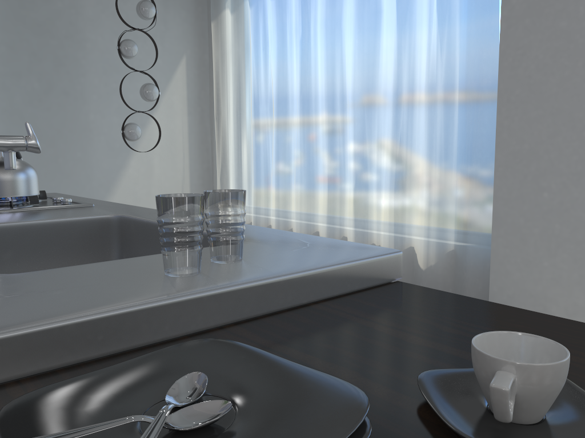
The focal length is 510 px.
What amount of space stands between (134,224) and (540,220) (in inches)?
87.2

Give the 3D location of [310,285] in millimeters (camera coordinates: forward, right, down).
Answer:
(797, 28, 105)

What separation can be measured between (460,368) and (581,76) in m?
2.56

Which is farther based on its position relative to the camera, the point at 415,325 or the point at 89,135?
the point at 89,135

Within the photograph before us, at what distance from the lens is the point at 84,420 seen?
37 centimetres

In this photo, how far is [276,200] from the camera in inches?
180

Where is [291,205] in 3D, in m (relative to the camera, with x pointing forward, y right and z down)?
(4.53, -0.01, -0.12)

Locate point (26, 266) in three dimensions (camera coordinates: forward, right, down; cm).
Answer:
(145, -76, 13)

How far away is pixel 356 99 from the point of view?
376cm

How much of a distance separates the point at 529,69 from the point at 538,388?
2.75 m

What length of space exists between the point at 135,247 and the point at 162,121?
3.87m

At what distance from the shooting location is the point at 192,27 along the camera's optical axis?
5.27 metres

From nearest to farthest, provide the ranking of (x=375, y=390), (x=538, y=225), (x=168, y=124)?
(x=375, y=390) < (x=538, y=225) < (x=168, y=124)

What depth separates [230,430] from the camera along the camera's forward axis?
36 centimetres

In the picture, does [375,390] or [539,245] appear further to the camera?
[539,245]

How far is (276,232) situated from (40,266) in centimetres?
77

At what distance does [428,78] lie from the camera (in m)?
3.27

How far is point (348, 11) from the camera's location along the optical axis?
3.79 m

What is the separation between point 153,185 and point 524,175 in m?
3.57

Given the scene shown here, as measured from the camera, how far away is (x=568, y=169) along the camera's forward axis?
264cm

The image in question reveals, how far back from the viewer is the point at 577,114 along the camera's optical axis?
2.58 m

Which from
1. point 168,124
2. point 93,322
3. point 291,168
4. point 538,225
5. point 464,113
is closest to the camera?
point 93,322

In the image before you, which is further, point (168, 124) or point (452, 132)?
point (168, 124)
